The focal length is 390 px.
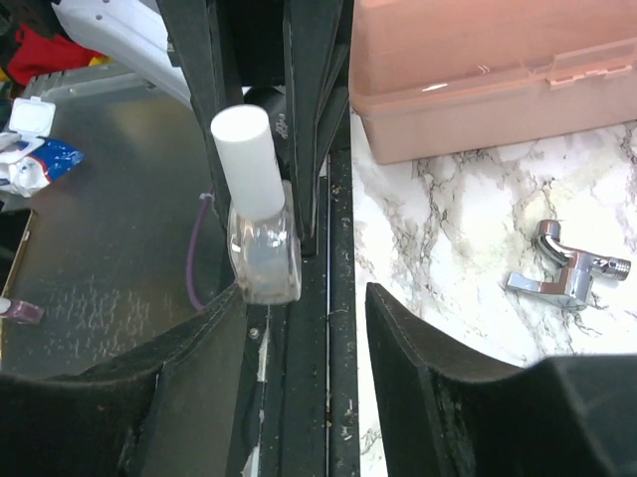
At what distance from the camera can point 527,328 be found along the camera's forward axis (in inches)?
14.03

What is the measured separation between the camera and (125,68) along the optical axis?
0.693m

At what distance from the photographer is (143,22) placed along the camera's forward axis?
361mm

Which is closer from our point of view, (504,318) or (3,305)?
(504,318)

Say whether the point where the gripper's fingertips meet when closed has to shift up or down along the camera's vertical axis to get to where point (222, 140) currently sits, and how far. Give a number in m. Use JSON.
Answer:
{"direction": "up", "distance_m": 0.045}

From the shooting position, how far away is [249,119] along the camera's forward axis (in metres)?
0.102

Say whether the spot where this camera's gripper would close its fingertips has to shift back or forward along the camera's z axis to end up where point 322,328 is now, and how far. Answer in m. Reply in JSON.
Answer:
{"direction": "forward", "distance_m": 0.252}

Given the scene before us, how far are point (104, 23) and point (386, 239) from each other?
344mm

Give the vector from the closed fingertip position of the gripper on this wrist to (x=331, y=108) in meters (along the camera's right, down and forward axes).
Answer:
(0.011, -0.078, 0.023)

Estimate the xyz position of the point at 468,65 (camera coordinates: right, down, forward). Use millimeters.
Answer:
(132, -158, 349)

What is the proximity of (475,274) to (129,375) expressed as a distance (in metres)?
0.372

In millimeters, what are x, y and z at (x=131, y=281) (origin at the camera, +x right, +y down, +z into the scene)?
(-231, 50, 475)

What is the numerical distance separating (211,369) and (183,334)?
0.011m

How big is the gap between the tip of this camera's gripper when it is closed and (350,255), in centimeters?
29.0

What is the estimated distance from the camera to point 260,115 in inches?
4.06

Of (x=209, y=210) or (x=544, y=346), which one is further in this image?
(x=209, y=210)

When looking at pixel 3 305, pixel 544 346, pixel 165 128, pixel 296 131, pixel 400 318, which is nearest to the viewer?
pixel 400 318

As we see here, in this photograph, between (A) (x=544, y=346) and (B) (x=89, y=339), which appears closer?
(A) (x=544, y=346)

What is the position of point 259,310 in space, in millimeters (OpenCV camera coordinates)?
(-66, 75, 419)

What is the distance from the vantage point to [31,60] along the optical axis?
161.4cm

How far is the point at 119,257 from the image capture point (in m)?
0.496

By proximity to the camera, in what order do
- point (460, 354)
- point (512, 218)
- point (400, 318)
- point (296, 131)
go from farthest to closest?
point (512, 218), point (296, 131), point (400, 318), point (460, 354)

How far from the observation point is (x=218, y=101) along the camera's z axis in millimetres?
125

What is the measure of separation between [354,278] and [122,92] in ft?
1.765

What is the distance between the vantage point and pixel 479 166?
17.64 inches

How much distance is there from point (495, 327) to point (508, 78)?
9.04 inches

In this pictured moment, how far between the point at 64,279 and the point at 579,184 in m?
0.622
